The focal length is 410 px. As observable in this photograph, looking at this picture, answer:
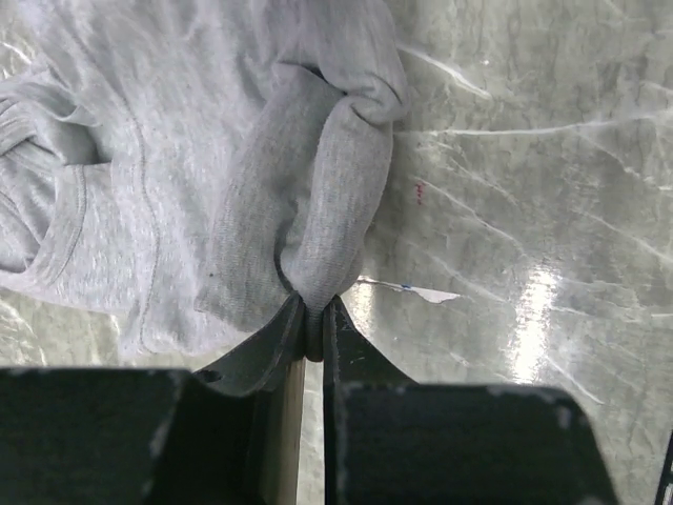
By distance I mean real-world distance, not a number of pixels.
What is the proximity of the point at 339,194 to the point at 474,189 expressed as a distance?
91mm

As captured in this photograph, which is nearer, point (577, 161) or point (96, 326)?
point (577, 161)

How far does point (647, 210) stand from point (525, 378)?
0.310 ft

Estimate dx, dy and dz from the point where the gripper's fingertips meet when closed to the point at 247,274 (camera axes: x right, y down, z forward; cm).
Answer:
(-2.6, -1.1, 0.1)

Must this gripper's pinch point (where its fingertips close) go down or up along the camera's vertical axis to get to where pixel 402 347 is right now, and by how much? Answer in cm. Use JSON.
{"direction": "down", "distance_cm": 3.1}

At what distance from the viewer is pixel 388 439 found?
0.03 meters

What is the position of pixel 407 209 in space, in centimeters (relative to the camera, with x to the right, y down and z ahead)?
(3.7, -2.3, 20.8)

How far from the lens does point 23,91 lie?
24.2 centimetres

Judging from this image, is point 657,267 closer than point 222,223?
No

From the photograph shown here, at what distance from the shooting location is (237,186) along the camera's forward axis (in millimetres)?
149

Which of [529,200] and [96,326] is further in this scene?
[96,326]

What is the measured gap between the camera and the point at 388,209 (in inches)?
8.29

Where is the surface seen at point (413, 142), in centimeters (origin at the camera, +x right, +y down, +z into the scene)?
(3.9, -5.6, 20.4)

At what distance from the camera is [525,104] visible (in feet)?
0.62

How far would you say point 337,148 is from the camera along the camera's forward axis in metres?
0.14

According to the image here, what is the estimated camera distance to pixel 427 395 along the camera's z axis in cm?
3.3

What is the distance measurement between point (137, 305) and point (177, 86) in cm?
12.7

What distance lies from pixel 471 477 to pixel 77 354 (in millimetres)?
308

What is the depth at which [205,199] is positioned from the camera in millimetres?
228

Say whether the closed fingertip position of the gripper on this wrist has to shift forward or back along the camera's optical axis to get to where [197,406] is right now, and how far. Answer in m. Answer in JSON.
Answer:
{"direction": "back", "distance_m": 0.115}

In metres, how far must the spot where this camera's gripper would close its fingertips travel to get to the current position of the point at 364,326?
0.08

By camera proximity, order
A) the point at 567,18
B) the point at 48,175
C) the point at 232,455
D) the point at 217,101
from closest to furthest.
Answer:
the point at 232,455, the point at 567,18, the point at 217,101, the point at 48,175

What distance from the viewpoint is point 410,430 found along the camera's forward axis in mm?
31

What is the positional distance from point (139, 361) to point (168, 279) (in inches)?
2.64

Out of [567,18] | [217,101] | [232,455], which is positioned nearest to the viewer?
[232,455]

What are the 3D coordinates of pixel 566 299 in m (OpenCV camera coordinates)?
(0.109, 0.021, 0.193)
